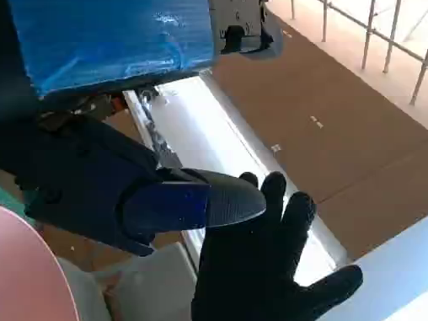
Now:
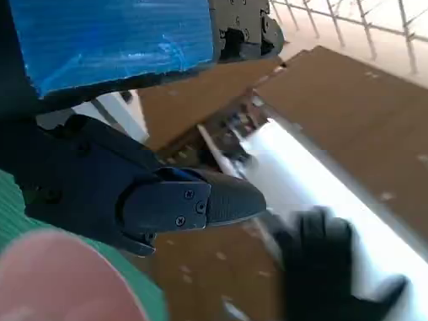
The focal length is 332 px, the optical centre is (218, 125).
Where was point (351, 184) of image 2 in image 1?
[249, 133]
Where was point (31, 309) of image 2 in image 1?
out of view
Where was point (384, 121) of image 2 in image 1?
[289, 80]
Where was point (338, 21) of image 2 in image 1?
out of view
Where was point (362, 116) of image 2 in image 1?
[271, 72]
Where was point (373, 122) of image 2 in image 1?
[279, 79]
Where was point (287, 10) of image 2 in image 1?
out of view
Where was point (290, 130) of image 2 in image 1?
[202, 73]
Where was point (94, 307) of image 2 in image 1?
out of view
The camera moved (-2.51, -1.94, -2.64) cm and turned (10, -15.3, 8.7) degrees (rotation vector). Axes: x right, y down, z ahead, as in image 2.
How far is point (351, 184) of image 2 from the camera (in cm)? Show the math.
In image 1: (249, 133)
Lens distortion: small
Without the rotation = (249, 133) rotated by (-10, 15.3, -8.7) degrees = (350, 182)
Disparity in y = 182 − 184 = -2 px, too small to triangulate
Depth by eye ≈ 227.1 cm
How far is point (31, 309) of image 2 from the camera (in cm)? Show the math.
In image 1: out of view, so can't triangulate
Depth by eye ≈ 29.7 cm
